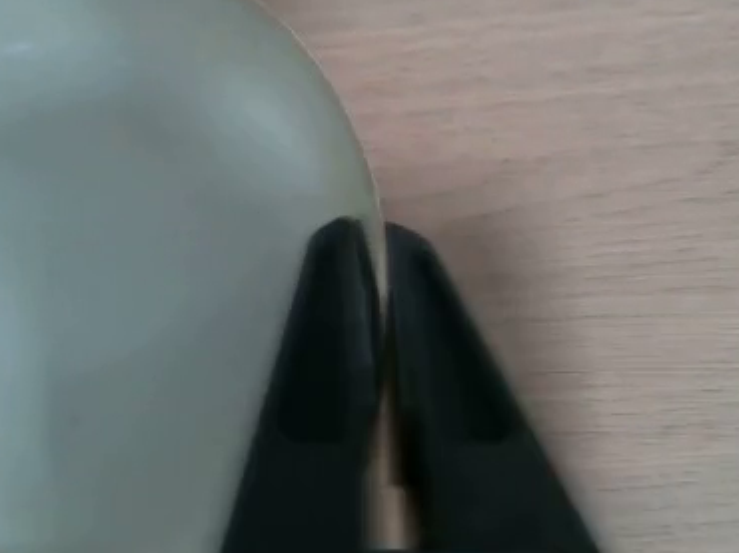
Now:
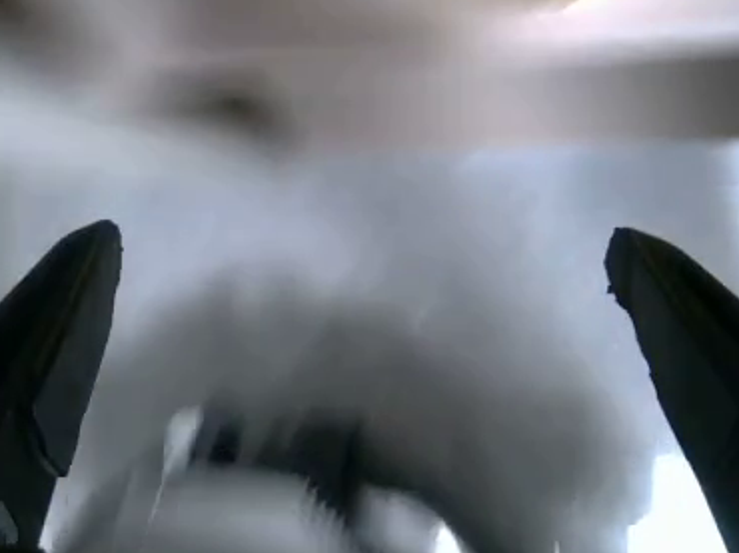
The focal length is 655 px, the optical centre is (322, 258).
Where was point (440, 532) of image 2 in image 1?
out of view
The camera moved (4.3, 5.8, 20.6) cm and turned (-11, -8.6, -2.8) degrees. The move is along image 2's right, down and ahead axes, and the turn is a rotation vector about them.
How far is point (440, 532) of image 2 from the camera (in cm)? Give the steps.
Match in image 1: out of view, so can't triangulate
Estimated depth ≈ 47.4 cm
